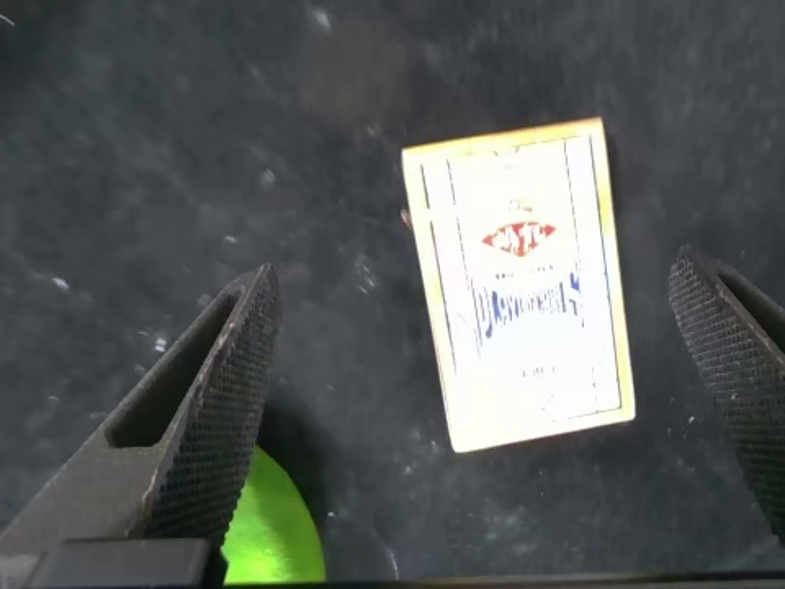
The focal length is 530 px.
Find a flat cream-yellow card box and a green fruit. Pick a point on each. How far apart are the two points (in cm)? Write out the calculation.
Flat cream-yellow card box: pixel (522, 311), depth ≈ 16.7 cm
Green fruit: pixel (272, 532), depth ≈ 14.5 cm
Difference across the image ≈ 9.4 cm
Depth difference = 16.7 − 14.5 = 2.2 cm
Total distance = √(difference across the image² + depth difference²) = √(9.4² + 2.2²) = 9.7 cm
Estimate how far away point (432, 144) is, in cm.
17.3
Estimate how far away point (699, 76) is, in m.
0.18
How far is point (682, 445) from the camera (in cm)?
19.6
